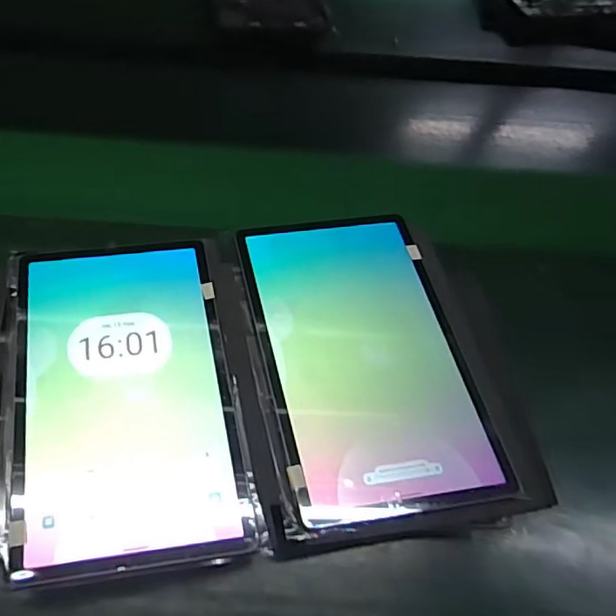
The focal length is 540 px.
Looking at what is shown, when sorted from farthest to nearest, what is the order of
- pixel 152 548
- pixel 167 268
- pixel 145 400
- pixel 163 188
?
1. pixel 163 188
2. pixel 167 268
3. pixel 145 400
4. pixel 152 548

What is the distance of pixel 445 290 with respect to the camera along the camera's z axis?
20.97 inches

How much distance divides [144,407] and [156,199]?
0.308 metres

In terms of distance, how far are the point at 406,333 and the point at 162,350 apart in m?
0.211

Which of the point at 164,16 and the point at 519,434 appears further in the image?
the point at 164,16

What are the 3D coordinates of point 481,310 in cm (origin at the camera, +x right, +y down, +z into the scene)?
(15.3, -0.2, 56.9)

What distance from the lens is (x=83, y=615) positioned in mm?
401

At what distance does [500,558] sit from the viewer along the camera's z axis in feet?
1.687

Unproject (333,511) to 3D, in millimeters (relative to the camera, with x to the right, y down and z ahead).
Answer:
(10, 143, 412)

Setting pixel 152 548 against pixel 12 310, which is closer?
pixel 152 548

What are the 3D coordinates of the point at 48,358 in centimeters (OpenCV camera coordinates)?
(-20.7, 4.0, 39.5)

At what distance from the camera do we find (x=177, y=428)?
40.5 cm

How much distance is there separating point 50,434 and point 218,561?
14.8 cm

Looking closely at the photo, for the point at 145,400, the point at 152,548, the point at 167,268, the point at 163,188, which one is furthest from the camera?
the point at 163,188

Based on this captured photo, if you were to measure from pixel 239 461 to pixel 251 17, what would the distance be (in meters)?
0.651

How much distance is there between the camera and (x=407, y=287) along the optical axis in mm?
522

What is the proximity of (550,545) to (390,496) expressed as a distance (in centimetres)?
17.7

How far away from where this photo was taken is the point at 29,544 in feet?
1.112

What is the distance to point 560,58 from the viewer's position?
3.266 feet

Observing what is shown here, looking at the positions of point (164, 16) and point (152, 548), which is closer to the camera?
point (152, 548)

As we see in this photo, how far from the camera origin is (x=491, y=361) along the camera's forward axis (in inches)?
20.76

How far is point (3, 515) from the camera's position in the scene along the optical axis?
1.136ft

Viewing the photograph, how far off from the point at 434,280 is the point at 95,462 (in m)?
0.334
